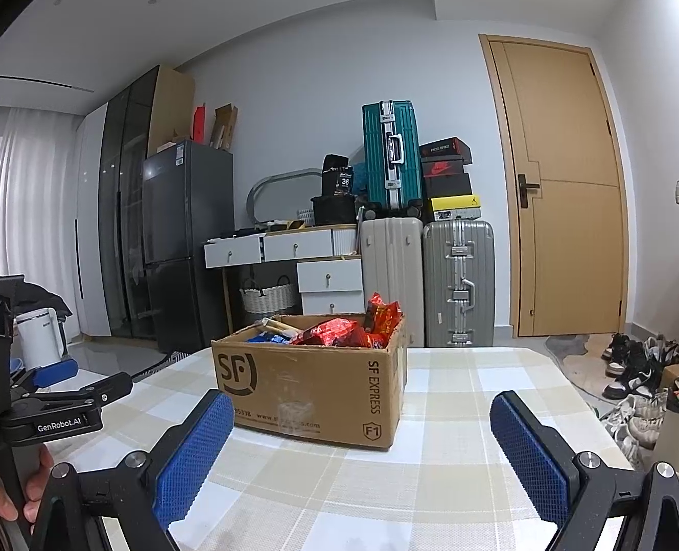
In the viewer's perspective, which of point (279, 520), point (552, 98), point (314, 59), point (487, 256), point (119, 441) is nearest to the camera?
point (279, 520)

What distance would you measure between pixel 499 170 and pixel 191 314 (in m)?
2.197

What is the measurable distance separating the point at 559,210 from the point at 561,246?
0.236 metres

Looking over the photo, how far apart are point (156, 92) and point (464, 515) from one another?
2.983 meters

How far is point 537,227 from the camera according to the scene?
172.2cm

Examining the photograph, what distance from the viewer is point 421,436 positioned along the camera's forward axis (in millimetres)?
281

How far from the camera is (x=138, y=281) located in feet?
7.036

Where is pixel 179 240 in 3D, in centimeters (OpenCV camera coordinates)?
(-105.2, -24.9, 187.7)

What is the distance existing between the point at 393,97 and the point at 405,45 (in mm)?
493

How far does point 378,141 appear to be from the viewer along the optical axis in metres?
1.526

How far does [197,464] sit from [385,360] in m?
0.199

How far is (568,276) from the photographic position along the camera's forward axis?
1.682m

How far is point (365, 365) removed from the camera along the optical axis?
10.25 inches

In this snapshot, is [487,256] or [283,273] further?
[283,273]

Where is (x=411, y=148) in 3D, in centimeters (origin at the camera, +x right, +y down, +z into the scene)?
(35.7, -66.0, 150.0)

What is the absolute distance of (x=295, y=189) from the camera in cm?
209.9

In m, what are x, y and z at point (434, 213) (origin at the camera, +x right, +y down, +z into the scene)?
(0.480, -0.325, 1.543)

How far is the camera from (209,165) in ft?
6.583

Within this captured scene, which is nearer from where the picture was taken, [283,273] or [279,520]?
[279,520]

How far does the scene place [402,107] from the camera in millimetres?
1479

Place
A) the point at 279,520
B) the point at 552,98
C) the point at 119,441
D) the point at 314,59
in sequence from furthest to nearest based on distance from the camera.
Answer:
the point at 314,59 > the point at 552,98 > the point at 119,441 > the point at 279,520

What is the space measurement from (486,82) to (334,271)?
167.9 centimetres
